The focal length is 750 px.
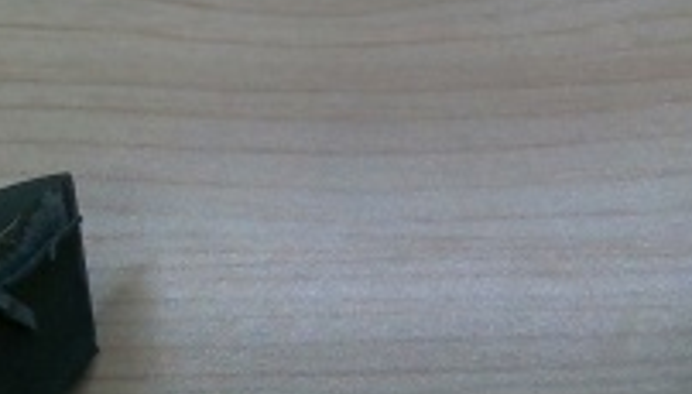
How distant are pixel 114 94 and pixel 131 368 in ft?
0.165

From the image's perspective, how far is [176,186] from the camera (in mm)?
128

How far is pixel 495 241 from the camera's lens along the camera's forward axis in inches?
4.73

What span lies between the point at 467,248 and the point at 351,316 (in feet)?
0.072

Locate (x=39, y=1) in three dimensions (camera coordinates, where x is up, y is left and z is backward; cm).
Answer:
(3.8, 5.9, -14.6)

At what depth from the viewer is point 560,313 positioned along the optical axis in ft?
0.373

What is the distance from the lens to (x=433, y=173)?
12.6cm

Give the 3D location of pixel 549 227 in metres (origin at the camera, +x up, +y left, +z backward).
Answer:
(-0.005, -0.033, -0.120)

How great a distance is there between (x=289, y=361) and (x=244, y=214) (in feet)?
0.084

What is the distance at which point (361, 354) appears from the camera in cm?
11.3

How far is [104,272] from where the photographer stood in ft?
0.403

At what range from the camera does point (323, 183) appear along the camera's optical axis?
12.6cm

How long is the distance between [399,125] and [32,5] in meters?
0.076

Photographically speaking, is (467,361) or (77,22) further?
(77,22)

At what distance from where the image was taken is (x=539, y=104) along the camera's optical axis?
5.12 inches

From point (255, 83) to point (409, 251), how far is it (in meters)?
0.042

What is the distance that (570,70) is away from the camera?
0.132 metres

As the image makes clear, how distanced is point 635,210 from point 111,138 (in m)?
0.091

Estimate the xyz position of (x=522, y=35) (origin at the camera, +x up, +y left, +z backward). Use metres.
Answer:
(0.030, -0.033, -0.136)

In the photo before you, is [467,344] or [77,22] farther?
[77,22]
